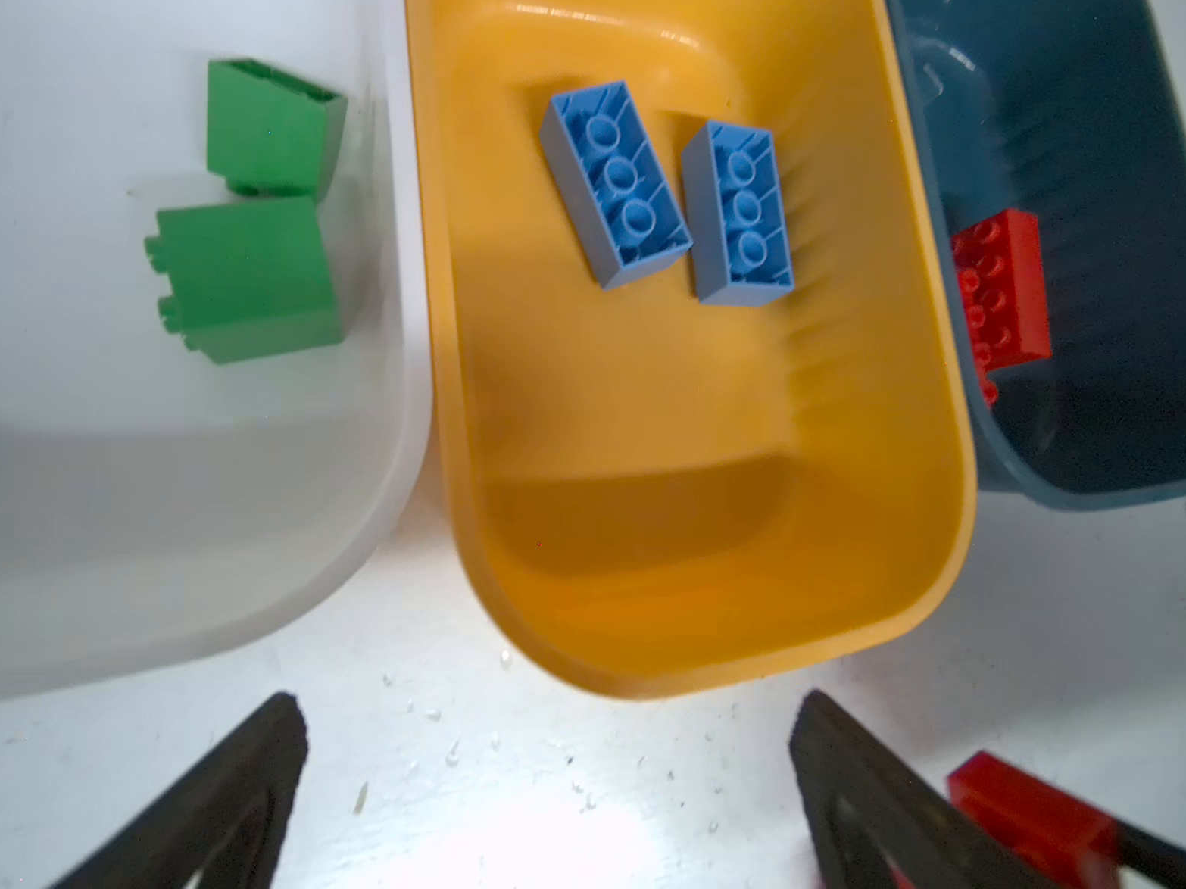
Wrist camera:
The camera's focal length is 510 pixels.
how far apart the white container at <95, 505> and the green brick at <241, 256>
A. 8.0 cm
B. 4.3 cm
A
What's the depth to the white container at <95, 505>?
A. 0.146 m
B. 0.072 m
A
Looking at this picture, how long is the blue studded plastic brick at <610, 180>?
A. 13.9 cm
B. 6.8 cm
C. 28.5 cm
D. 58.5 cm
B
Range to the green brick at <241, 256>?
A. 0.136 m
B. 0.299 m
A
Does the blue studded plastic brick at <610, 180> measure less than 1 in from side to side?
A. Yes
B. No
B
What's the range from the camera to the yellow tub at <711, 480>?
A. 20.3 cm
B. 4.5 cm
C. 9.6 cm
A
